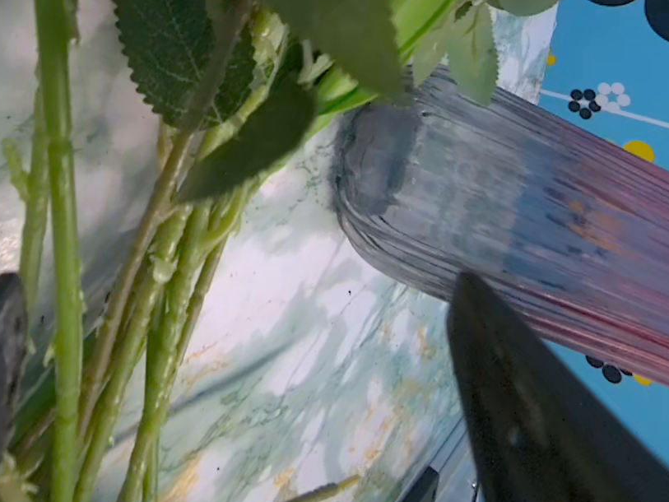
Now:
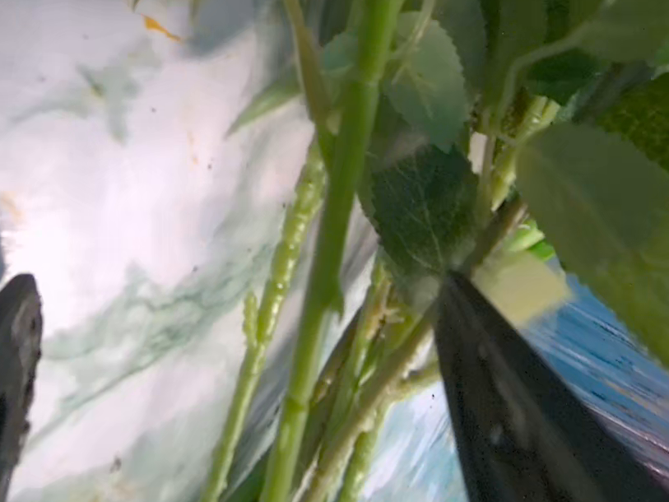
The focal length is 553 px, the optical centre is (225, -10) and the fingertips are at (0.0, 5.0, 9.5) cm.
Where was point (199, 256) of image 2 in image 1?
out of view
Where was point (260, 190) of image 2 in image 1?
[7, 50]
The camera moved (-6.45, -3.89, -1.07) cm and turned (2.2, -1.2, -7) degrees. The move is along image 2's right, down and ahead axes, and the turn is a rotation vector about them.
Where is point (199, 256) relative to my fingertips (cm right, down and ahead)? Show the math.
In image 1: out of view, so can't triangulate
Estimated depth ≈ 14.0 cm
Right of the camera ≈ -0.7 cm
Down from the camera ≈ 6.3 cm
From the fingertips = (right, down, depth) − fingertips = (-0.7, 6.3, 14.0) − (0.0, 5.0, 9.5) = (-0.7, 1.3, 4.5) cm
Between the fingers? no
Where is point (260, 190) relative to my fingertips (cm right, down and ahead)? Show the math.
In image 1: (7, 50)
Lens distortion: small
Corrected for the turn = (7, 50) rotated by (-2.2, 1.2, 7) degrees = (12, 45)
Disparity in x = 12 − 260 = -248 px
Pixels from centre = 12 − 225 = -213 px
Depth = (focal length × move right − pixels from centre × move ahead) ÷ disparity = (553 × (-6.45) − (-213) × (-1.07)) ÷ (-248) = (-3566.85 − 227.91) ÷ (-248) = -3794.76 ÷ (-248) = 15.3 cm
Right of the camera ≈ 1.0 cm
Down from the camera ≈ 5.2 cm
From the fingertips = (right, down, depth) − fingertips = (1.0, 5.2, 15.3) − (0.0, 5.0, 9.5) = (1.0, 0.2, 5.8) cm
Between the fingers? no
